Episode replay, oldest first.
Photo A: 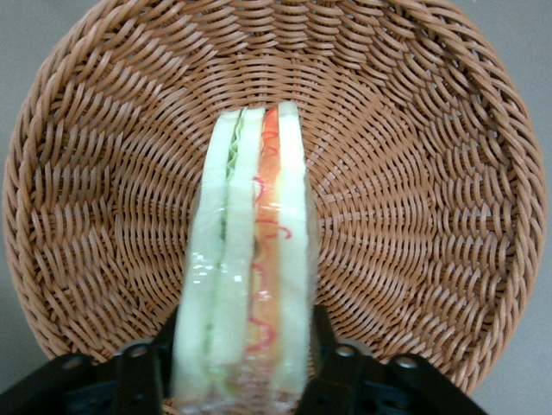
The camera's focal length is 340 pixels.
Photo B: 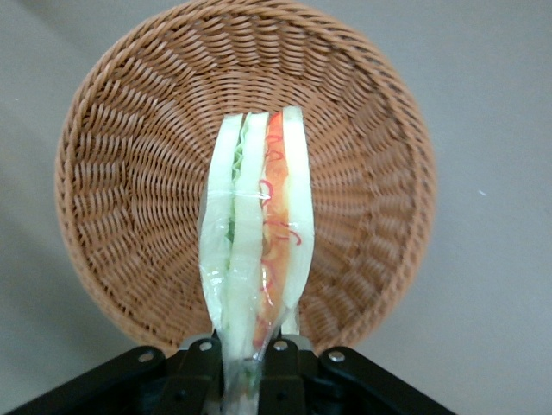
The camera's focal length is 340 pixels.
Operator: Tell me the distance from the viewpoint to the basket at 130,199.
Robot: 305 millimetres.
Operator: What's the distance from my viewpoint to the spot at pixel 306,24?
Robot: 233 millimetres.
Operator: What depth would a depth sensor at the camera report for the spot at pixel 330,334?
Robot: 273 millimetres.
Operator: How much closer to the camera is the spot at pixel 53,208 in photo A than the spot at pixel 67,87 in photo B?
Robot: 108 millimetres.
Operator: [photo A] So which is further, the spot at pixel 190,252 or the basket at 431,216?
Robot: The basket at 431,216.
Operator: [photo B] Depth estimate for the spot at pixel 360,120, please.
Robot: 274 millimetres.
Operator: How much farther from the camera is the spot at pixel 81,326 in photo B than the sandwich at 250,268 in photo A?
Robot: 211 millimetres.
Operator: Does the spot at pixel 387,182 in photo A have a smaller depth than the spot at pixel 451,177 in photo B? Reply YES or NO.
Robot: YES.
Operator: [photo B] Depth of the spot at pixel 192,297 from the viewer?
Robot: 310 millimetres.
